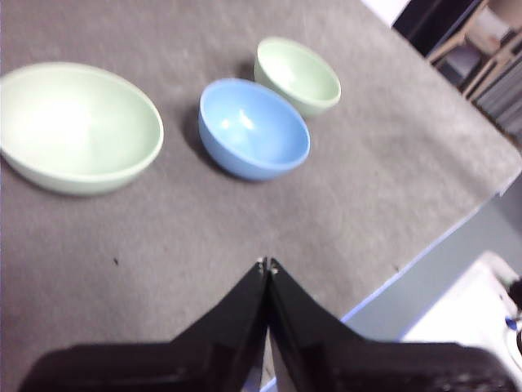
**In 3D, how far are the fingertips from the blue bowl located at 253,132, in centimetres?**
~36.6 centimetres.

